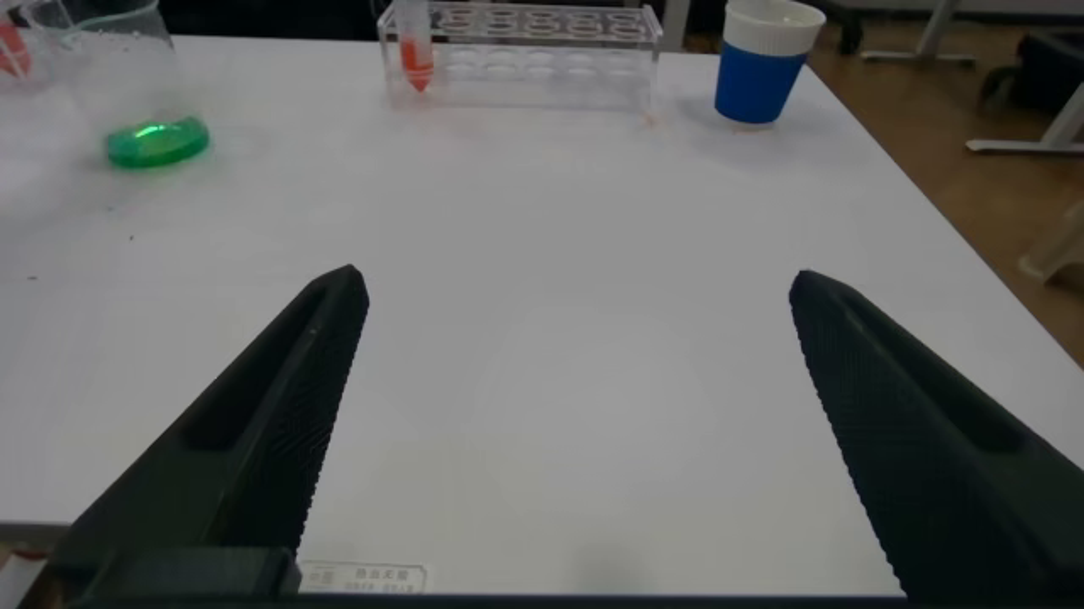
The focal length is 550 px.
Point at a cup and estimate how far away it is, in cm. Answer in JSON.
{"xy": [773, 26], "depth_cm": 41.9}
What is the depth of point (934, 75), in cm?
253.1
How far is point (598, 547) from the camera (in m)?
0.226
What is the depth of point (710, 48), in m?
2.704
